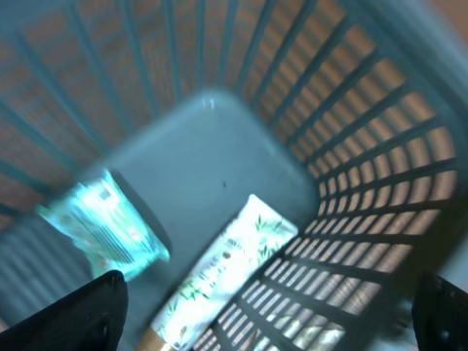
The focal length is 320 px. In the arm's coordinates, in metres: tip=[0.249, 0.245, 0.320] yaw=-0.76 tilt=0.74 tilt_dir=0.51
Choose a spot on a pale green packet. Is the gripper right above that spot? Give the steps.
Pale green packet: pixel (94, 215)
Spot straight below the gripper: (199, 262)
Offset right in the picture ≈ -0.115 m
Offset up in the picture ≈ 0.048 m
Picture right, in the arm's axes = (cos(yaw), sin(yaw)) = (cos(-0.76), sin(-0.76)) = (0.725, -0.689)
Picture up, in the arm's axes = (-sin(yaw), cos(yaw)) = (0.689, 0.725)
Move = offset right × picture right + offset up × picture up = -0.115 × (0.725, -0.689) + 0.048 × (0.689, 0.725) = (-0.050, 0.114) m
Goal = tip + move = (0.249, 0.245) + (-0.050, 0.114) = (0.199, 0.359) m
Distance to move = √((-0.050)² + 0.114²) = 0.124 m
Lined up (within 0.02 m)? 0.124 ≥ 0.02, so no
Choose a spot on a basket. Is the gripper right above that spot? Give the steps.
Basket: pixel (319, 105)
Spot straight below the gripper: (199, 262)
Offset right in the picture ≈ 0.107 m
Offset up in the picture ≈ 0.161 m
Picture right, in the arm's axes = (cos(yaw), sin(yaw)) = (cos(-0.76), sin(-0.76)) = (0.725, -0.689)
Picture up, in the arm's axes = (-sin(yaw), cos(yaw)) = (0.689, 0.725)
Move = offset right × picture right + offset up × picture up = 0.107 × (0.725, -0.689) + 0.161 × (0.689, 0.725) = (0.189, 0.043) m
Goal = tip + move = (0.249, 0.245) + (0.189, 0.043) = (0.438, 0.288) m
Distance to move = √(0.189² + 0.043²) = 0.194 m
Lined up (within 0.02 m)? 0.194 ≥ 0.02, so no
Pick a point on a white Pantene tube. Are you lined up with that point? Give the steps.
White Pantene tube: pixel (256, 234)
Spot straight below the gripper: (199, 262)
Offset right in the picture ≈ 0.063 m
Offset up in the picture ≈ 0.032 m
Picture right, in the arm's axes = (cos(yaw), sin(yaw)) = (cos(-0.76), sin(-0.76)) = (0.725, -0.689)
Picture up, in the arm's axes = (-sin(yaw), cos(yaw)) = (0.689, 0.725)
Move = offset right × picture right + offset up × picture up = 0.063 × (0.725, -0.689) + 0.032 × (0.689, 0.725) = (0.068, -0.020) m
Goal = tip + move = (0.249, 0.245) + (0.068, -0.020) = (0.317, 0.225) m
Distance to move = √(0.068² + (-0.020)²) = 0.071 m
Lined up (within 0.02 m)? 0.071 ≥ 0.02, so no
